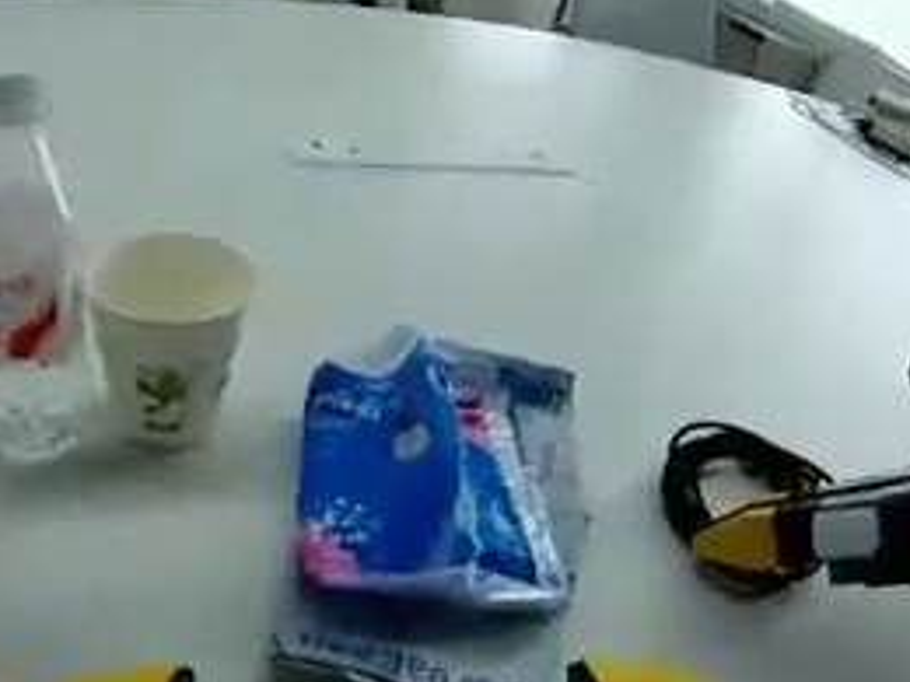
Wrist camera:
Would cropping away the right half of the photo leave the paper cup in it?
yes

If this camera image were flipped horizontally twice, which side of the paper cup would the bright blue printed tissue packet at <435, 438> be on: right or left?
right

Does a band rising from the image's bottom edge touch the paper cup before it touches the bright blue printed tissue packet at <435, 438>?
no

